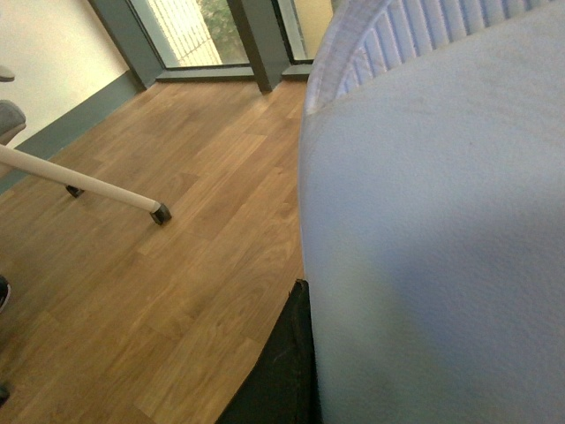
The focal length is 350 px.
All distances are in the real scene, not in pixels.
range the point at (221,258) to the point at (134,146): 841 mm
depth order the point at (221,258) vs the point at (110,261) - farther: the point at (110,261)
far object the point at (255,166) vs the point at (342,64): the point at (255,166)
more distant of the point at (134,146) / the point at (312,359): the point at (134,146)
